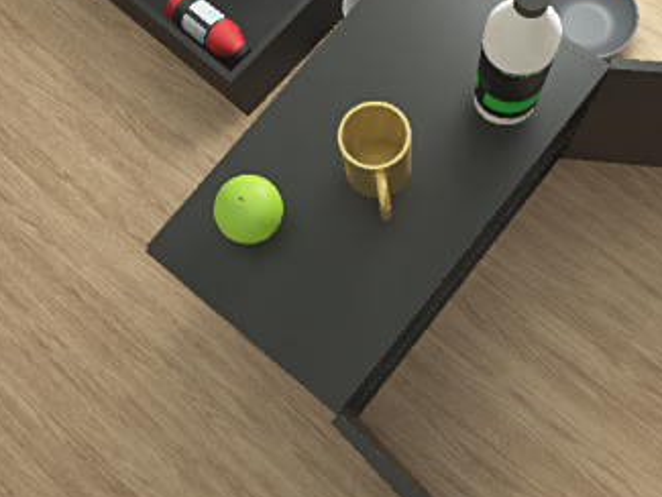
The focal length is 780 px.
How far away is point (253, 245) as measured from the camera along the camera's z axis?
0.817 metres

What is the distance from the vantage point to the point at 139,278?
1119mm

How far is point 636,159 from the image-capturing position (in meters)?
1.063

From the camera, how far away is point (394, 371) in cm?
105.4

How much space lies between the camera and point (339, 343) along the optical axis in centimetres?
78.5

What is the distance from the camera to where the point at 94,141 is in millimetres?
1176

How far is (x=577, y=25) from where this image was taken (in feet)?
3.731

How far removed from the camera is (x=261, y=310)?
800 mm

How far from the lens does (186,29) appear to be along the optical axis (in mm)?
1165
